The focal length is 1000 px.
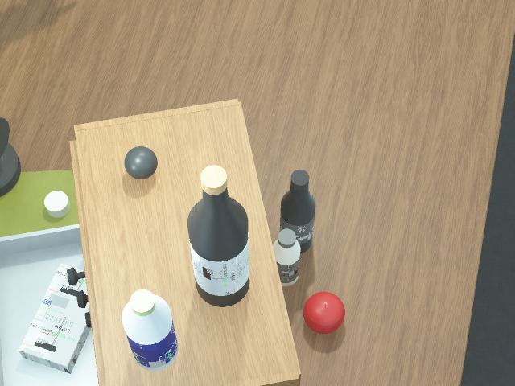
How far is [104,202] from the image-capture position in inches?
58.07

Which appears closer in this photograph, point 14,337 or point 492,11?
point 14,337

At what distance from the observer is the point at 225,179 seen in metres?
1.147

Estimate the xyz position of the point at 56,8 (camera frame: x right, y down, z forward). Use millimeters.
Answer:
(-420, -386, 2097)

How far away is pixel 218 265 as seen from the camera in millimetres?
1274

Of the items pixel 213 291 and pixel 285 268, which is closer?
pixel 213 291

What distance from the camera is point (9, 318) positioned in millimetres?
1750

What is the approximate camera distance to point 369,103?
6.496 feet

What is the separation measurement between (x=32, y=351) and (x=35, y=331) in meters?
0.036

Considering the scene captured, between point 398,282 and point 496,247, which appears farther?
point 496,247

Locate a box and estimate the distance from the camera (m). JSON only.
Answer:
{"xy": [58, 325], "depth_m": 1.704}

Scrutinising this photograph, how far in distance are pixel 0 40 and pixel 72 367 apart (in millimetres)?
739

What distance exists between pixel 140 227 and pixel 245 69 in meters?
0.656

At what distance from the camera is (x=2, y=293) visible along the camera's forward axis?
1.773 metres

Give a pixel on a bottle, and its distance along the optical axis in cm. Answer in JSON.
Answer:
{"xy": [287, 256], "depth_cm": 169.2}

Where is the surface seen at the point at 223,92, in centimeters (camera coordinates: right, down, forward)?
(-6.8, -19.9, 199.3)

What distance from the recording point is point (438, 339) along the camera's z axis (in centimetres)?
174.3

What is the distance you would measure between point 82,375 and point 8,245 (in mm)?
271

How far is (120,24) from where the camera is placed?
2.076 metres
